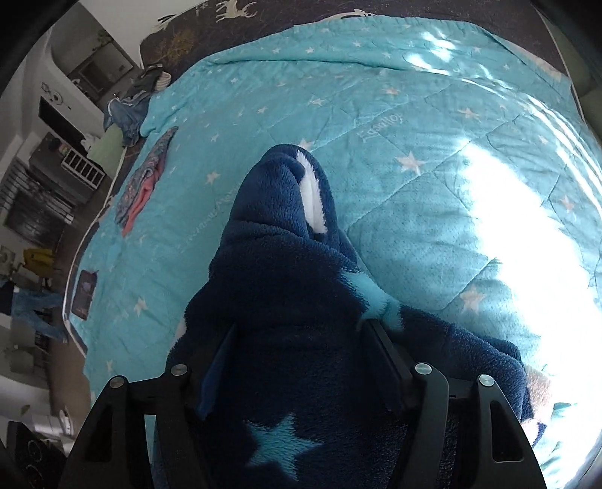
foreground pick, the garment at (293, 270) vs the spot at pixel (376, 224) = garment at (293, 270)
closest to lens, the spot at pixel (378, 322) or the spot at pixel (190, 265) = spot at pixel (378, 322)
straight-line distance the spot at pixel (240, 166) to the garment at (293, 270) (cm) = 19.1
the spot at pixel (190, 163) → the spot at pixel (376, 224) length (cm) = 28.8
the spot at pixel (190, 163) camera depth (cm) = 29.9
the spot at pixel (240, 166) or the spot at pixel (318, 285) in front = spot at pixel (318, 285)
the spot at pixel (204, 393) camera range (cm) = 6.3
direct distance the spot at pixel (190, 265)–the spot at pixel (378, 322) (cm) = 17.7
